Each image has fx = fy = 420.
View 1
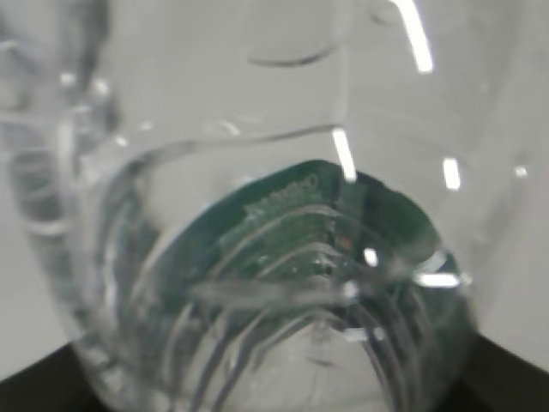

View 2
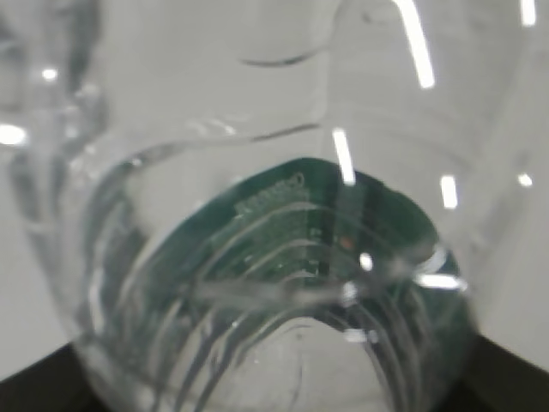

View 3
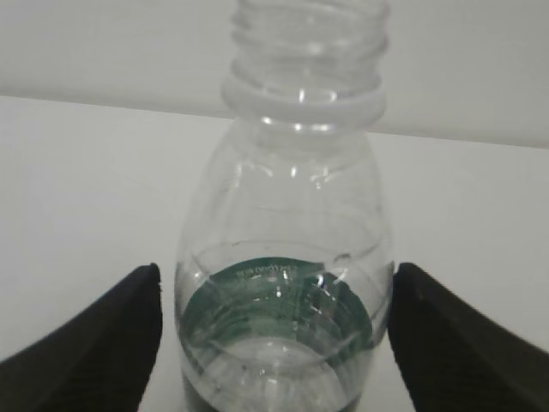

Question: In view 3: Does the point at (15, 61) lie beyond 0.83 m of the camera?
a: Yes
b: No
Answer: b

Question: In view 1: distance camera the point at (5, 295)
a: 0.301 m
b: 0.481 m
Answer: a

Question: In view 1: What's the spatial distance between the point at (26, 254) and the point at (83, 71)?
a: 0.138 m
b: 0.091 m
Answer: a

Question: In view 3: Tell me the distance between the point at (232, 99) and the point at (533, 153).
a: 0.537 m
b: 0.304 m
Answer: b

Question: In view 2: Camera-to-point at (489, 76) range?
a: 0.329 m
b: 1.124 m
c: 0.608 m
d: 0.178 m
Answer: a

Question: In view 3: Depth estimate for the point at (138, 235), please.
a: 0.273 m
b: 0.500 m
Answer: a

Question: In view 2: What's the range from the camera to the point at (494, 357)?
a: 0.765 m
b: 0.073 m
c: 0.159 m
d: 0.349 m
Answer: b

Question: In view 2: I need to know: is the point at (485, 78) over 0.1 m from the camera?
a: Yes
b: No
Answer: a

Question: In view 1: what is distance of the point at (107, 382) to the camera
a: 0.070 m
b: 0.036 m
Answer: a

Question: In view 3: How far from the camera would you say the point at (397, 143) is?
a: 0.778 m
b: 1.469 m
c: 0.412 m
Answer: c

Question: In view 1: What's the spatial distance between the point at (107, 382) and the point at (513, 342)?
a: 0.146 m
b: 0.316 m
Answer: b

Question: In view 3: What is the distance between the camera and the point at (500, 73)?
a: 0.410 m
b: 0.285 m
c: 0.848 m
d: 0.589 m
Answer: a

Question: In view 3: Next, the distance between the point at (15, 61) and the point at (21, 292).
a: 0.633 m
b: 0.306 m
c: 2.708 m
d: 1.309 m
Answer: b

